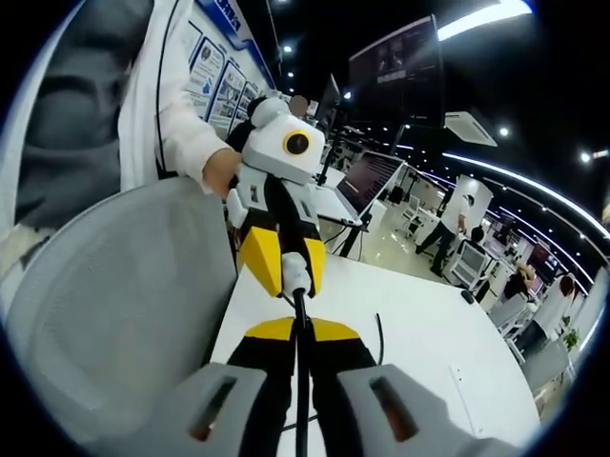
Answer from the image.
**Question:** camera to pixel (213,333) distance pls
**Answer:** 31.5 cm.

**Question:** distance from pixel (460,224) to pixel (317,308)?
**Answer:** 342.2 cm.

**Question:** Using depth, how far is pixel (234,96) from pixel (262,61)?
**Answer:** 106.1 cm.

